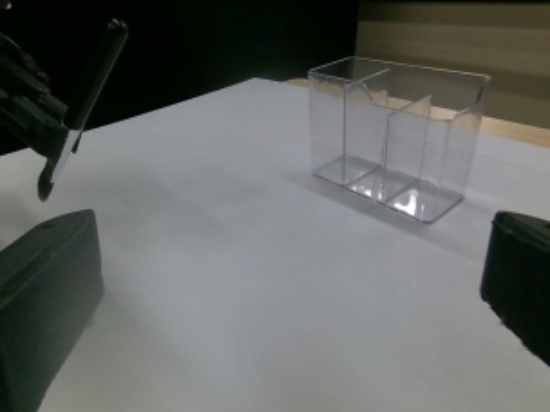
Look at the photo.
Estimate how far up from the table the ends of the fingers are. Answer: 0.122 metres
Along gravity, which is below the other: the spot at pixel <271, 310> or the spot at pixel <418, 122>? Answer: The spot at pixel <271, 310>
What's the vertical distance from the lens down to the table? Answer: 0.186 metres
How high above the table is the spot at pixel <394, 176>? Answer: 0.033 metres
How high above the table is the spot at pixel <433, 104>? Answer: 0.076 metres
